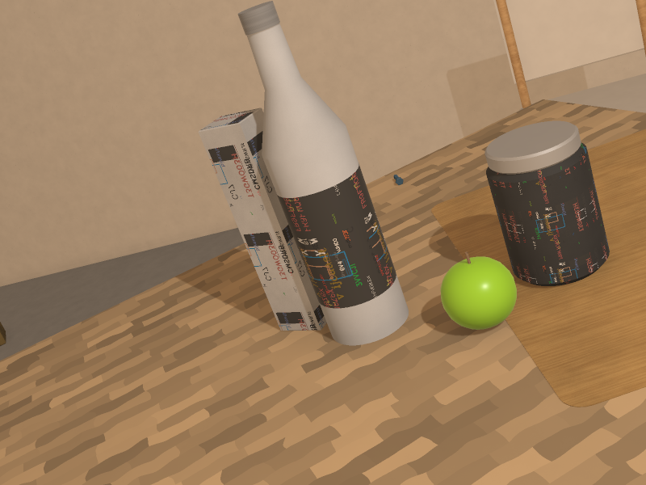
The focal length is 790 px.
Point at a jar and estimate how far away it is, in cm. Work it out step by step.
Location: (547, 203)
Opposite edges: (527, 125), (567, 284)
Size in pixels = √((567 − 527)² + (284 − 125)²) = 164 px
Actual size ≈ 14.3 cm
Depth = focal length × actual size ÷ size in pixels = 790 × 14.3 ÷ 164 = 68.9 cm
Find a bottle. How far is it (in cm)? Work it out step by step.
Location: (323, 194)
Opposite edges: (256, 6), (374, 341)
Size in pixels = √((374 − 256)² + (341 − 6)²) = 355 px
Actual size ≈ 30.3 cm
Depth = focal length × actual size ÷ size in pixels = 790 × 30.3 ÷ 355 = 67.4 cm
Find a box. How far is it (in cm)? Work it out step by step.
Location: (262, 218)
Opposite edges: (228, 114), (293, 330)
Size in pixels = √((293 − 228)² + (330 − 114)²) = 226 px
Actual size ≈ 21.8 cm
Depth = focal length × actual size ÷ size in pixels = 790 × 21.8 ÷ 226 = 76.2 cm
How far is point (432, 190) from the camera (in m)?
0.989
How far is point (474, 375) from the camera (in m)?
0.613
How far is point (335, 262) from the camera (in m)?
0.679
